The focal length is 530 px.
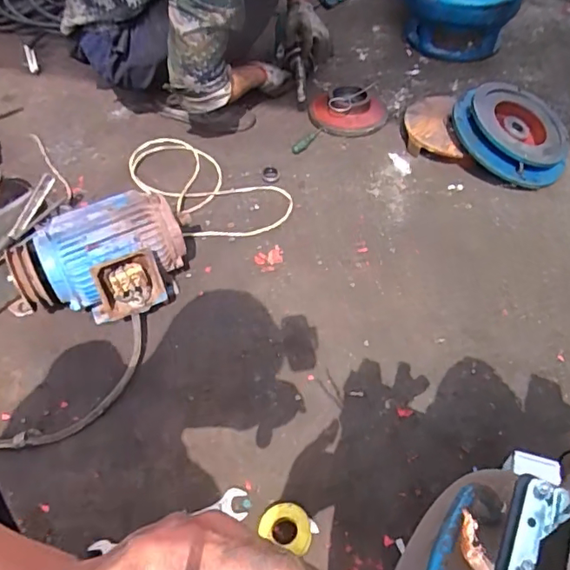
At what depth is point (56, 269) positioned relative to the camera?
3.063ft

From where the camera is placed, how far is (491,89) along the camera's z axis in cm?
129.1

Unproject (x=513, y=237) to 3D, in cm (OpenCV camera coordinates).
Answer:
(50.4, -10.4, 113.8)

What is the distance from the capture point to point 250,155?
4.276 feet

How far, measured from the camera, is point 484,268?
3.499 feet

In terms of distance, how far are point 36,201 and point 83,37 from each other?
0.44m

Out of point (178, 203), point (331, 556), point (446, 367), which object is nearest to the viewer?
point (331, 556)

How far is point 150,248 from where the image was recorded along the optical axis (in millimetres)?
954

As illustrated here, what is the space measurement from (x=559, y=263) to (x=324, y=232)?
496 millimetres

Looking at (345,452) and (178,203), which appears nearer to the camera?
(345,452)

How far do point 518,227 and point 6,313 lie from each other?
106.3 centimetres

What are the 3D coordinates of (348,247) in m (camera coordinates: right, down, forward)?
(0.133, -0.079, 1.093)

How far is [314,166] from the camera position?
4.210 feet

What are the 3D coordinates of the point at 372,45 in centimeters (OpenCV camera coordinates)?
(27.8, -76.1, 164.3)

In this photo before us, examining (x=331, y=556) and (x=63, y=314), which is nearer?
(x=331, y=556)

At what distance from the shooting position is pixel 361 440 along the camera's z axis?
2.774 feet

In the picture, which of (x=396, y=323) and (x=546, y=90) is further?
(x=546, y=90)

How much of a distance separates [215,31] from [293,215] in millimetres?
401

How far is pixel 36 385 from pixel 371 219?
2.340 feet

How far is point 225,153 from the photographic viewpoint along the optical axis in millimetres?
1329

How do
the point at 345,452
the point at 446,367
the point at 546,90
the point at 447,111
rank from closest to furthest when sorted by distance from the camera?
the point at 345,452, the point at 446,367, the point at 447,111, the point at 546,90

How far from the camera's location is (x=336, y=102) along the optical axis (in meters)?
1.34

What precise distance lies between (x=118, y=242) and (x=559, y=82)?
1.42 m
